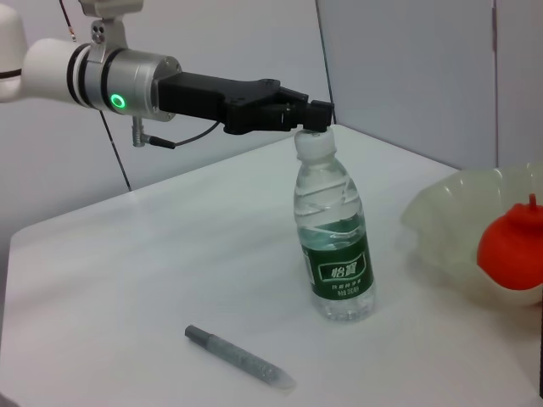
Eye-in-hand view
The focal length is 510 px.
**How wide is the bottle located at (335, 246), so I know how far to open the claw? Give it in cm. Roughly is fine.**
About 6 cm.

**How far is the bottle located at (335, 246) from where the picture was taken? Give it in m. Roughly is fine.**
About 0.43 m.

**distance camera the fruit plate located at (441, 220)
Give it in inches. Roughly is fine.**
About 21 in.

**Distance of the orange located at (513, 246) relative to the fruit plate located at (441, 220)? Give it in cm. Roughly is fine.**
About 10 cm.

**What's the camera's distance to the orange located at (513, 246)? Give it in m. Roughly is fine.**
About 0.44 m.

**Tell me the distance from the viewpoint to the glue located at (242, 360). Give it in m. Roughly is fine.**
About 0.44 m.

